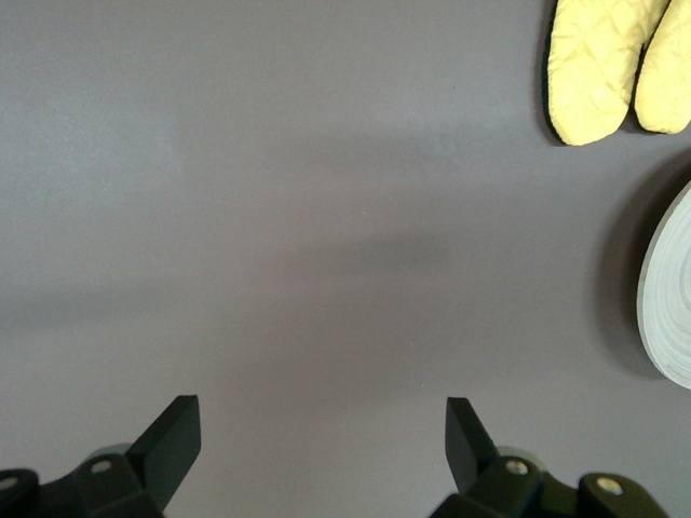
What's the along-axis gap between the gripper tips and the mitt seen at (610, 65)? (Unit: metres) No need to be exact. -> 0.25 metres
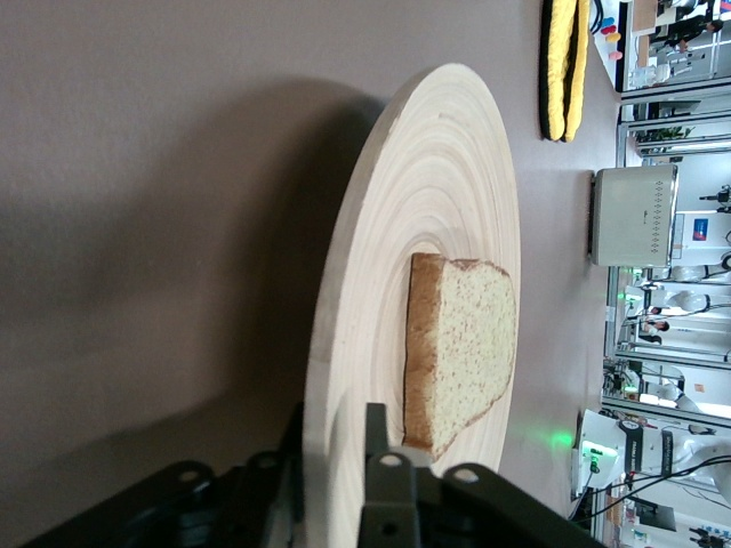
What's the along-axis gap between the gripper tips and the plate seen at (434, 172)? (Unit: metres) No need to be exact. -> 0.08 metres
